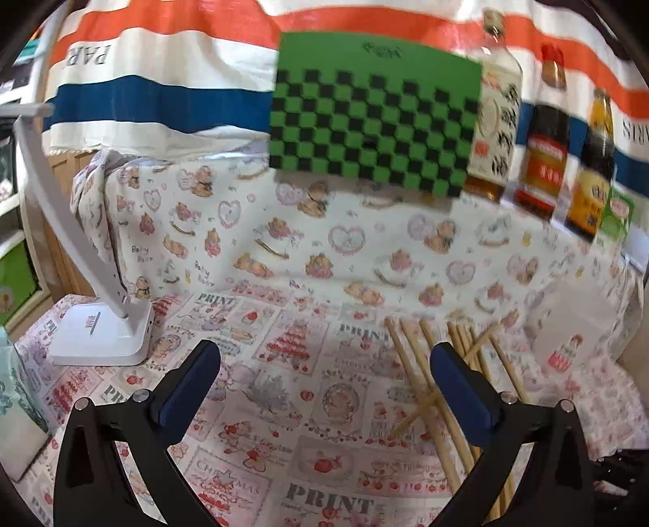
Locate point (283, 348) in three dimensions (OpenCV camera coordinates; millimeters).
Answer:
(-35, 70, 215)

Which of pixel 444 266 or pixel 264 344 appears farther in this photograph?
pixel 444 266

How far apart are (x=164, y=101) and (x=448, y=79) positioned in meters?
0.303

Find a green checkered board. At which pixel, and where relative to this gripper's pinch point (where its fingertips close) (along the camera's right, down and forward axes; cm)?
(373, 114), offset (4.0, -15.9, 3.6)

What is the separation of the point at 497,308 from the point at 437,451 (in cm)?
20.4

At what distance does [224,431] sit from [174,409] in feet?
0.330

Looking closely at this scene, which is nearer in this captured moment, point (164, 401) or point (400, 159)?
point (164, 401)

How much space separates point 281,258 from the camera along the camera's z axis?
0.891 feet

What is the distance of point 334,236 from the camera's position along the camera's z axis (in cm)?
24.8

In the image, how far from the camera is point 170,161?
24.1 centimetres

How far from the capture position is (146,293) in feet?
1.014

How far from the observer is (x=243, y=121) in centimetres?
25.0

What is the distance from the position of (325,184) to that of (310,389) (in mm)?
180

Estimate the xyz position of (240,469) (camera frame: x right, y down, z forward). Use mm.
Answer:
(-52, 125, 113)

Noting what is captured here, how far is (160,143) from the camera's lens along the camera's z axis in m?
0.221

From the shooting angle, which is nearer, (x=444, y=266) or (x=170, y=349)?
(x=170, y=349)

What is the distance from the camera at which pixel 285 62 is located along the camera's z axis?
0.496 feet

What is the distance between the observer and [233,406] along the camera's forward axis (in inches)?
6.12
